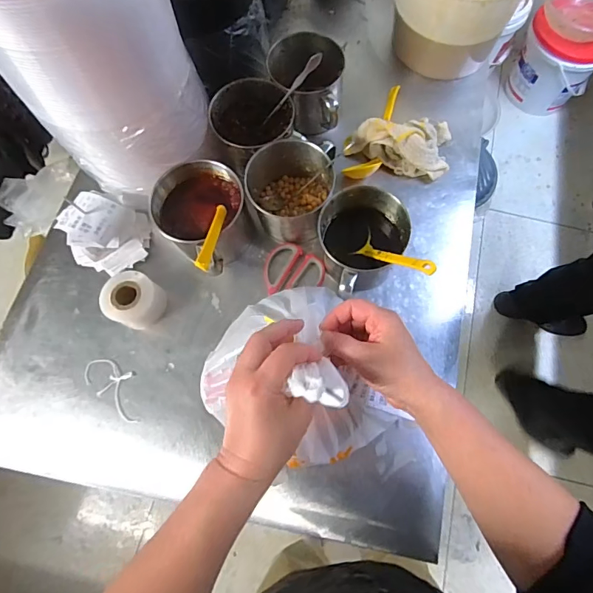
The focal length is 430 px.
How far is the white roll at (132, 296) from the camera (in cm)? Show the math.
Opposite edges: (98, 300), (167, 300)
Real size ≈ 8.9 cm
Size in the image = 167 − 98 = 69 px
Distance = focal length × real size ÷ size in the image = 430 × 8.9 ÷ 69 = 55.5 cm
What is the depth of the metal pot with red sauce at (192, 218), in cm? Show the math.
Opposite edges: (207, 159), (207, 272)
Real size ≈ 14.9 cm
Size in the image = 272 − 159 = 113 px
Distance = focal length × real size ÷ size in the image = 430 × 14.9 ÷ 113 = 56.7 cm
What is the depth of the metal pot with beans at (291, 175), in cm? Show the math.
Opposite edges: (292, 137), (292, 243)
Real size ≈ 14.7 cm
Size in the image = 243 − 137 = 106 px
Distance = focal length × real size ÷ size in the image = 430 × 14.7 ÷ 106 = 59.6 cm
